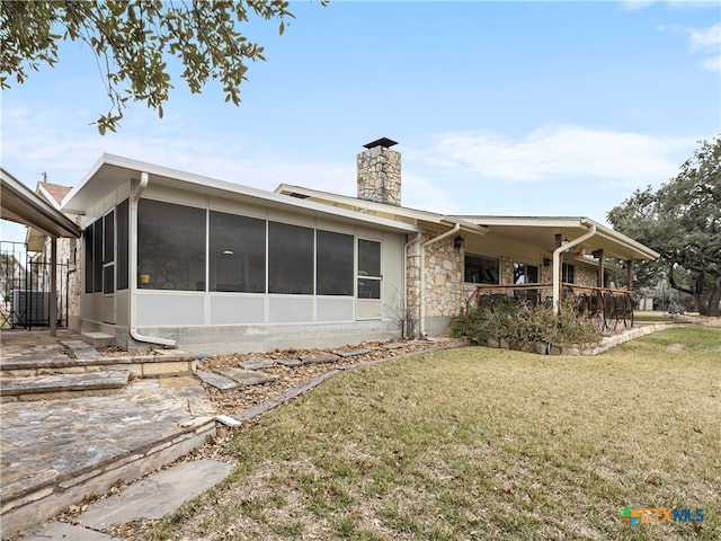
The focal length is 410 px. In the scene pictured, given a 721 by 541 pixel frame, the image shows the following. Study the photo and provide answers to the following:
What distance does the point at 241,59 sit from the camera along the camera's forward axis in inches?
97.1

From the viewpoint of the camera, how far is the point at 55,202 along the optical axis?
9086mm

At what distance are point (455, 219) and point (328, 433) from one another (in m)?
6.30

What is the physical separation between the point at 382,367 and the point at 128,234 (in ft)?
13.2

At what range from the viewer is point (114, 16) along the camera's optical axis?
2.19m

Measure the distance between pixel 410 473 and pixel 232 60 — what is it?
2.88m

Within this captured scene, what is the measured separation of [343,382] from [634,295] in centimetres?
2700

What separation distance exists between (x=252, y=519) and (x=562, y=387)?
4.34 m

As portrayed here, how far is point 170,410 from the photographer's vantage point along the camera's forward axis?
361cm

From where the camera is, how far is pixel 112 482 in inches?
97.3

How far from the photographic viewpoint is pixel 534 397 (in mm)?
4676

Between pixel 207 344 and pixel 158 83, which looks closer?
pixel 158 83

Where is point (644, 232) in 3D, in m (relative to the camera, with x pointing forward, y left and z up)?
(18.31, -12.79, 1.70)

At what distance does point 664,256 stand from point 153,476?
2245 centimetres

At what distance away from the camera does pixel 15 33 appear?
7.55ft

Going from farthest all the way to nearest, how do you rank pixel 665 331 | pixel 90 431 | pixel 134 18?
1. pixel 665 331
2. pixel 90 431
3. pixel 134 18

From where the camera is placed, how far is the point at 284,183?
1024cm

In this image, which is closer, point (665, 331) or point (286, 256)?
point (286, 256)

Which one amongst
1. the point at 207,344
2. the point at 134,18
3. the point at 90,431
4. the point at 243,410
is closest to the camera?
the point at 134,18

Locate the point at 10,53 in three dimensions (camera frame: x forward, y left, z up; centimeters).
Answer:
(260, 223, 138)

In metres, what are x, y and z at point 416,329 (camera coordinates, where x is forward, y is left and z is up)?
(9.17, -1.26, -1.33)

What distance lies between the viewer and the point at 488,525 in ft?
7.20

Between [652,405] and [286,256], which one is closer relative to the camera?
[652,405]
